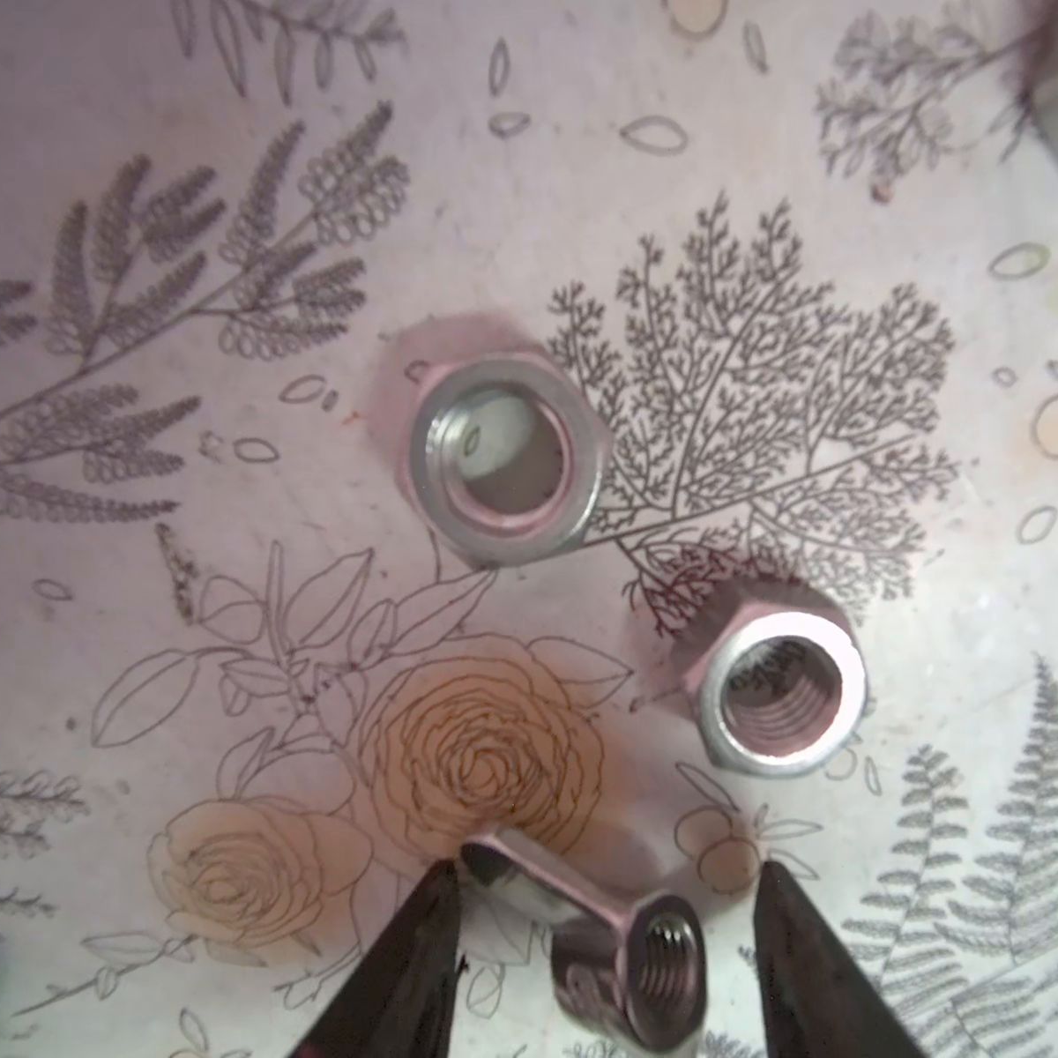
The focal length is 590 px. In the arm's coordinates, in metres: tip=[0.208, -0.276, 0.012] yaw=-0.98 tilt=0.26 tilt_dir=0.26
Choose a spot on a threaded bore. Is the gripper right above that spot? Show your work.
Threaded bore: at (665, 974)
Where the gripper would land: (617, 883)
Error right in the picture ≈ 0.006 m
Error up in the picture ≈ -0.006 m
Picture right, in the arm's axes = (cos(yaw), sin(yaw)) = (cos(-0.98), sin(-0.98)) = (0.557, -0.830)
Picture up, in the arm's axes = (-sin(yaw), cos(yaw)) = (0.830, 0.557)
Move = error right × picture right + error up × picture up = 0.006 × (0.557, -0.830) + (-0.006) × (0.830, 0.557) = (-0.002, -0.008) m
New position = tip + move = (0.208, -0.276) + (-0.002, -0.008) = (0.206, -0.284) m
Distance to move = √((-0.002)² + (-0.008)²) = 0.008 m
Lined up (within 0.02 m)? 0.008 < 0.02, so yes
